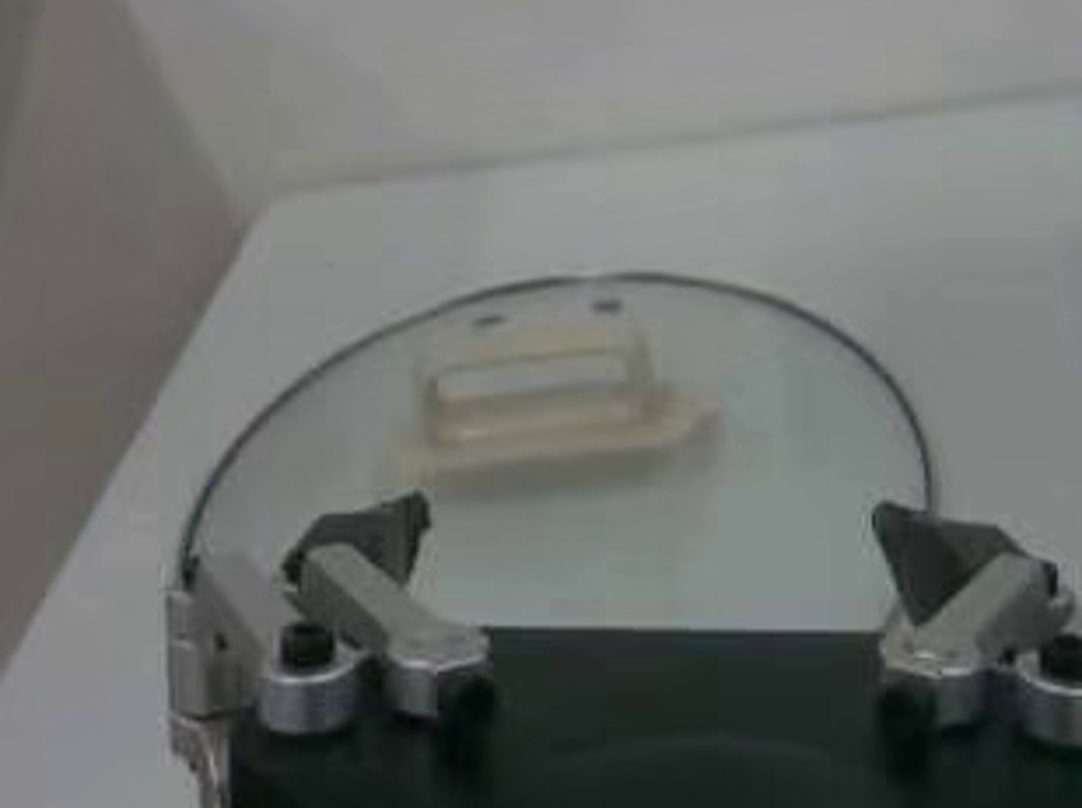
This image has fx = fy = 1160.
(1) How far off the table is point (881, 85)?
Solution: 0.6 inches
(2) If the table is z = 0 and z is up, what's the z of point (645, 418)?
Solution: 1.3 inches
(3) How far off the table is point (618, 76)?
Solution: 1.6 inches
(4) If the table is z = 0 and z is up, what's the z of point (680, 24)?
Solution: 2.6 inches
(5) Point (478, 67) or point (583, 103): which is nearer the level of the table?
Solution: point (583, 103)
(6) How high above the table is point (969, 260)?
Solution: 0.0 inches
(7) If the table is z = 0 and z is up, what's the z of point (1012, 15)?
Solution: 1.8 inches
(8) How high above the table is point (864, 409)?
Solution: 0.0 inches
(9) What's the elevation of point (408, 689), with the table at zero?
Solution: 7.8 inches
